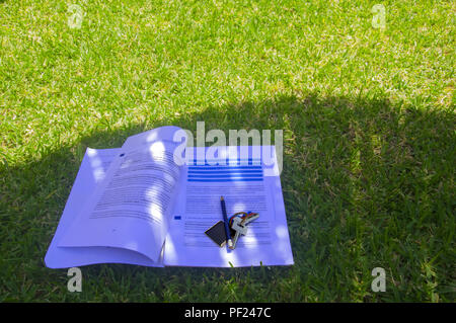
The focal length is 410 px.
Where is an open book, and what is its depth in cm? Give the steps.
Position in the image: (170, 206)
Edges: (63, 212), (282, 202)
Span in the image = sqrt((282 - 63)^2 + (212 - 202)^2) = 219 px
True span ≈ 41.0 cm
Depth = focal length * true span / span in the image = 410 * 41.0 / 219 = 76.8 cm
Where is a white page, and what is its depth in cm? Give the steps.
Position in the image: (131, 197)
Edges: (101, 245), (175, 127)
Span in the image = sqrt((175 - 101)^2 + (245 - 127)^2) = 139 px
True span ≈ 25.7 cm
Depth = focal length * true span / span in the image = 410 * 25.7 / 139 = 75.8 cm
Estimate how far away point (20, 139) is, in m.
0.950
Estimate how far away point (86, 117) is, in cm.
100.7
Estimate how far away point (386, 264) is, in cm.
72.5
